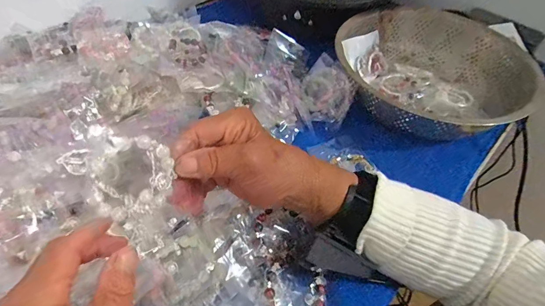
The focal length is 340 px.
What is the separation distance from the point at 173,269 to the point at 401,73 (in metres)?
0.42

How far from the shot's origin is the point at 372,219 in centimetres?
29.2

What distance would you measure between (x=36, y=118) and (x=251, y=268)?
267mm

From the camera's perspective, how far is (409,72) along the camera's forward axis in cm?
51.6

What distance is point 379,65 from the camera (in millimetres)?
540

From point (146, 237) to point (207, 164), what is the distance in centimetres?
10.6

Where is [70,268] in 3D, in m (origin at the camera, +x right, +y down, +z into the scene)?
(-0.129, 0.074, 0.215)

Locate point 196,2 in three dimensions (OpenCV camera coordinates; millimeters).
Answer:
(-150, -297, 664)

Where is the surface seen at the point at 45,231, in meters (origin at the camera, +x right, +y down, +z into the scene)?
(-0.210, 0.073, 0.312)

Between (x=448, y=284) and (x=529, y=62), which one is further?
(x=529, y=62)

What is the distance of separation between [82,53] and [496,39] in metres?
0.59

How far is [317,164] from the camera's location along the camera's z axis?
0.974ft

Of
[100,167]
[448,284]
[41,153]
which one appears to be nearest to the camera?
[100,167]

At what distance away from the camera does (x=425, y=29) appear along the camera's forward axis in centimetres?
56.5

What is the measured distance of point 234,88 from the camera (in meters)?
0.44

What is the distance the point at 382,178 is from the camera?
1.000ft

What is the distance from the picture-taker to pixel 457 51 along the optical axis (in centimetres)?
56.0

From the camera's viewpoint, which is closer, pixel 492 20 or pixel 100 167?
pixel 100 167

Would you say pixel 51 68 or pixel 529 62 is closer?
pixel 51 68

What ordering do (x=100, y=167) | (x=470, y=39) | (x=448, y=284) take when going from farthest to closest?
(x=470, y=39)
(x=448, y=284)
(x=100, y=167)

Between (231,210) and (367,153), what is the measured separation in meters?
0.22

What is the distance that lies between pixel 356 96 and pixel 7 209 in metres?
0.40

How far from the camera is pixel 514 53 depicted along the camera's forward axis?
48.9 centimetres
